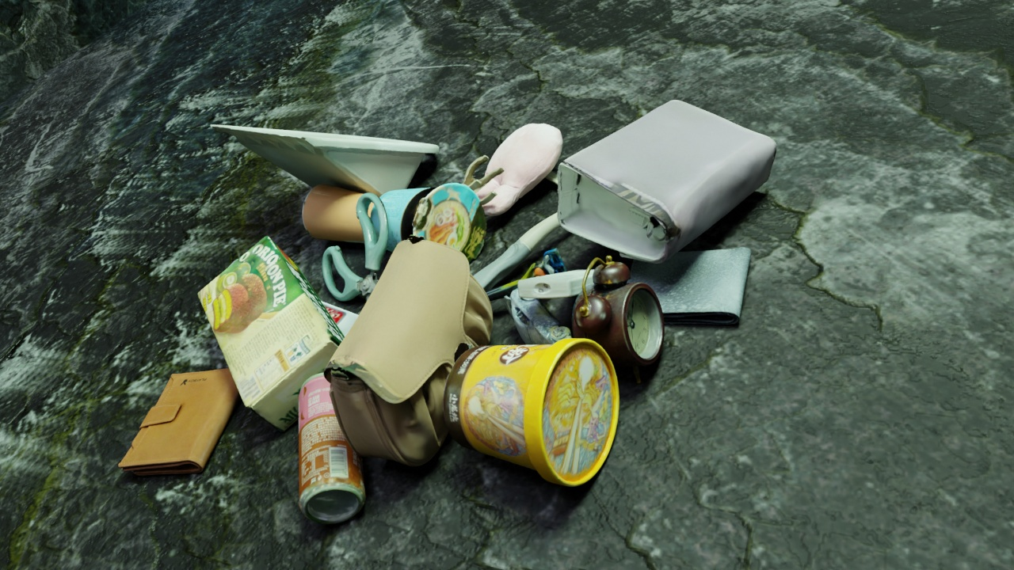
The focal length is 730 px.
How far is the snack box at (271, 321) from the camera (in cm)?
83.2
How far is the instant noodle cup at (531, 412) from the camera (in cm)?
61.9
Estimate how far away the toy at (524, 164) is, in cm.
94.6
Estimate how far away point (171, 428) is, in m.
0.797
